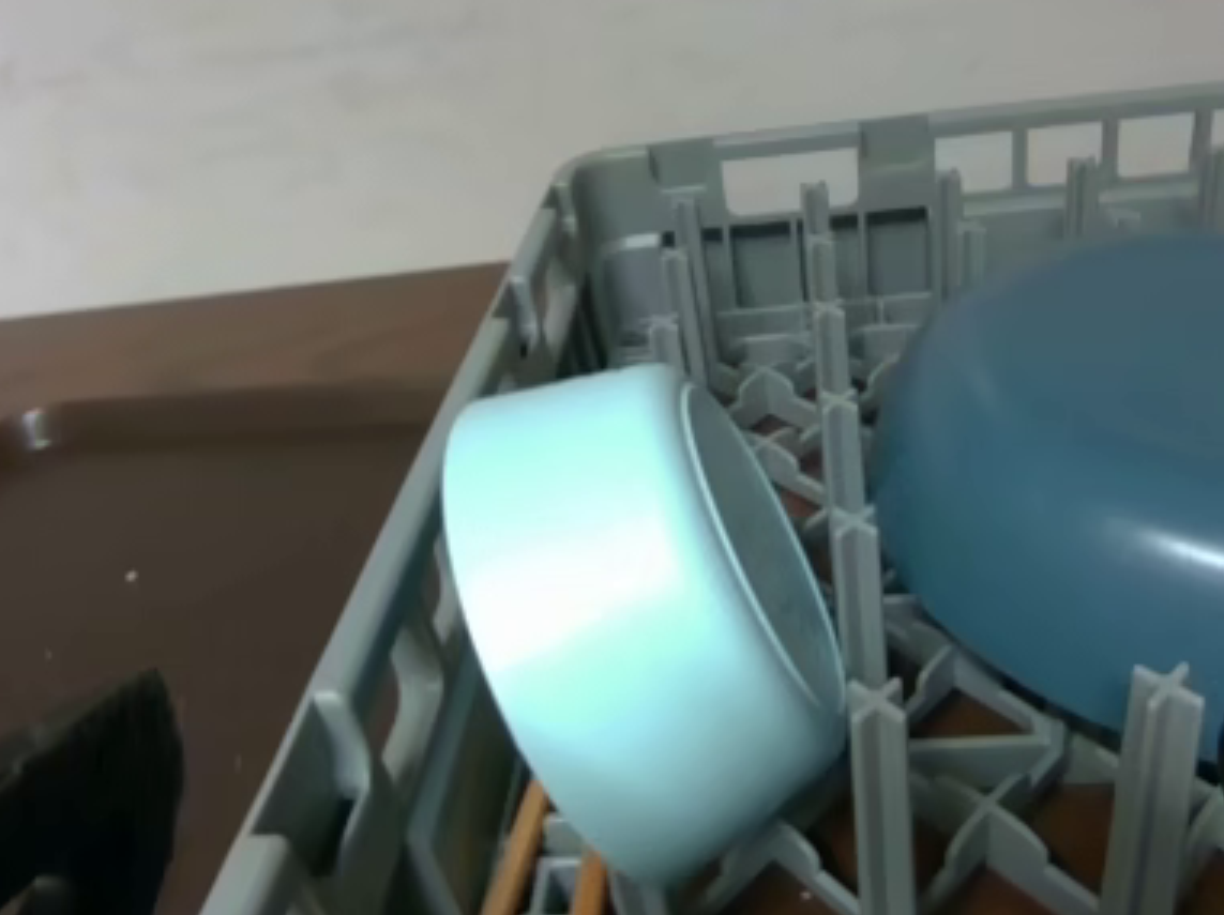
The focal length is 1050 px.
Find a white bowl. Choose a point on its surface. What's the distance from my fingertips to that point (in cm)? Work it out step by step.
Where the fingertips would meet: at (692, 752), depth: about 9.5 cm
White bowl: at (650, 627), depth: about 19.0 cm
Ahead = object depth - fingertip depth = 19.0 - 9.5 = 9.5 cm
Right of the fingertips: about -0.8 cm
Down from the fingertips: about 1.2 cm
Distance = sqrt(ahead^2 + right^2 + down^2) = sqrt(9.5^2 + (-0.8)^2 + 1.2^2) = 9.6 cm
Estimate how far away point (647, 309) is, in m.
0.497
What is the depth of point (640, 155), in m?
0.473
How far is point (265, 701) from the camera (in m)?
0.337
